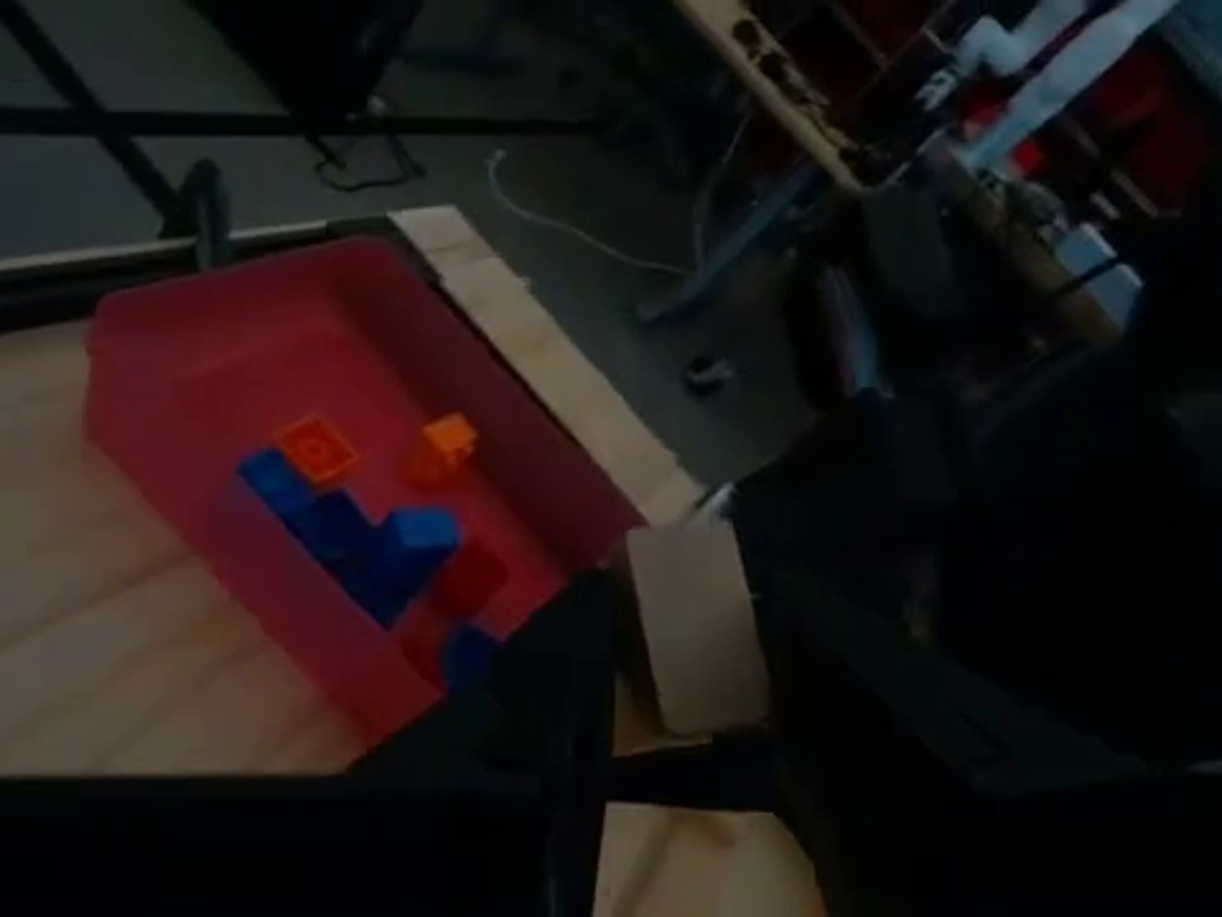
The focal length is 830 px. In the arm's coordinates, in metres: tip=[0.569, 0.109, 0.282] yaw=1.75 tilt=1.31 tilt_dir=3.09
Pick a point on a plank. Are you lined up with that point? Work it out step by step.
Plank: at (686, 599)
Spot straight below the gripper: below the picture
Error right in the picture ≈ -0.007 m
Error up in the picture ≈ -0.007 m (measured parallel to the ground, though from here the point appears above the landing spot)
Picture right, in the arm's axes = (cos(yaw), sin(yaw)) = (cos(1.75), sin(1.75)) = (-0.178, 0.984)
Picture up, in the arm's axes = (-sin(yaw), cos(yaw)) = (-0.984, -0.178)
Move = error right × picture right + error up × picture up = -0.007 × (-0.178, 0.984) + (-0.007) × (-0.984, -0.178) = (0.008, -0.006) m
Target = tip + move = (0.569, 0.109) + (0.008, -0.006) = (0.577, 0.103) m
Length of the move = √(0.008² + (-0.006)²) = 0.010 m
Lined up (within 0.02 m)? 0.010 < 0.02, so yes
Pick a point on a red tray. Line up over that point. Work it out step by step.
Red tray: at (250, 370)
Spot straight below the gripper: below the picture
Error right in the picture ≈ -0.059 m
Error up in the picture ≈ 0.300 m
Picture right, in the arm's axes = (cos(yaw), sin(yaw)) = (cos(1.75), sin(1.75)) = (-0.178, 0.984)
Picture up, in the arm's axes = (-sin(yaw), cos(yaw)) = (-0.984, -0.178)
Move = error right × picture right + error up × picture up = -0.059 × (-0.178, 0.984) + 0.300 × (-0.984, -0.178) = (-0.285, -0.111) m
Target = tip + move = (0.569, 0.109) + (-0.285, -0.111) = (0.284, -0.002) m
Length of the move = √((-0.285)² + (-0.111)²) = 0.306 m
Lined up before the move (within 0.02 m)? 0.306 ≥ 0.02, so no
